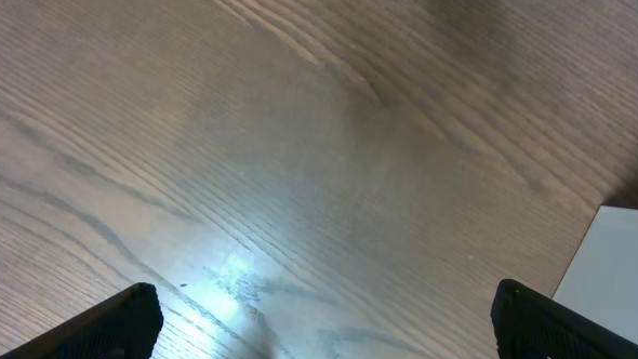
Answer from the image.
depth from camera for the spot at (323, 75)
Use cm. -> 32.3
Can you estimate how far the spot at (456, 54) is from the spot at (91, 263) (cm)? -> 39.0
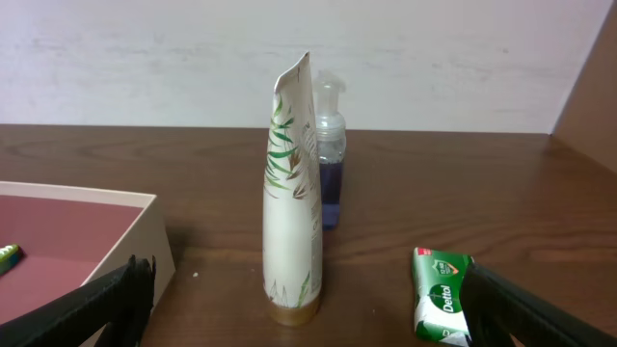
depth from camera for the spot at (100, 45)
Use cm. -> 51.8
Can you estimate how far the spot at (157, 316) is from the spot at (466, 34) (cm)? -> 60.6
